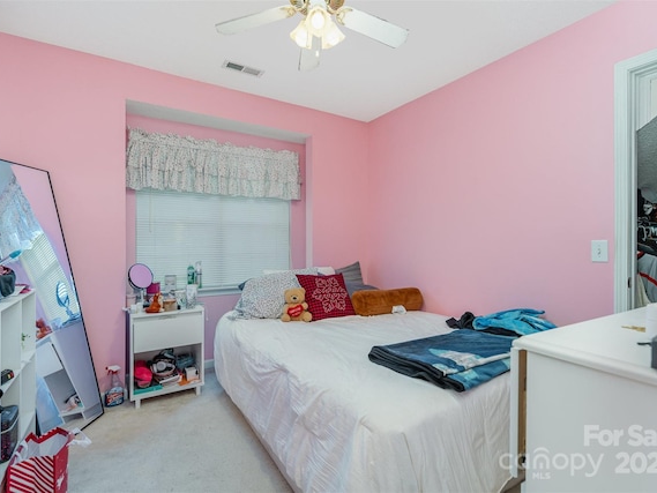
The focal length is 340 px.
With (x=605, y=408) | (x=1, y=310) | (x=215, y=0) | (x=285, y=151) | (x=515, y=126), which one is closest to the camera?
(x=605, y=408)

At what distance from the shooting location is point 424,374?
139cm

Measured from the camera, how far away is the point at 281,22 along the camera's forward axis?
6.91ft

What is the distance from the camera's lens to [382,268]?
3584mm

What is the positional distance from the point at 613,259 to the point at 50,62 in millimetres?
3815

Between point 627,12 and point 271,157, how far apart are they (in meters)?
2.79

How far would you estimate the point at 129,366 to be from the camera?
2.48m

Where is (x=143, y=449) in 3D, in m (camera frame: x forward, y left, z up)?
(1.98, 1.08, -1.19)

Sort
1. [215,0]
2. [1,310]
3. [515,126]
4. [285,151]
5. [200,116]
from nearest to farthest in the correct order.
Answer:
[1,310]
[215,0]
[515,126]
[200,116]
[285,151]

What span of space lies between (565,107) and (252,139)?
2645 mm

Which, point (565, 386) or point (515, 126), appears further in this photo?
point (515, 126)

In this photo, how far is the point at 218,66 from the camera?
8.61 ft

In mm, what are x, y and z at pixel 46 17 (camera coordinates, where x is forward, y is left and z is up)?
(2078, 1718, 1395)

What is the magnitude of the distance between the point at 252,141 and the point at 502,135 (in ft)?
7.54

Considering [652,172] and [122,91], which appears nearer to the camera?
[652,172]

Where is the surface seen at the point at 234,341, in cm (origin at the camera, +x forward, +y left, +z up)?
(235, 65, -66)

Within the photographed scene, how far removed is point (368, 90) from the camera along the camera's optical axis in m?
2.98

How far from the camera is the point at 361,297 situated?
2783 mm

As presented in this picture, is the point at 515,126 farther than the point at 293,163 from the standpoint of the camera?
No

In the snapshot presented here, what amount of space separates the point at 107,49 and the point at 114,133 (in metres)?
0.57

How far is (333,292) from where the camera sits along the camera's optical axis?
110 inches

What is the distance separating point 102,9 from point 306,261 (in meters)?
2.48

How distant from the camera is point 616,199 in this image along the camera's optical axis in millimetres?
1859
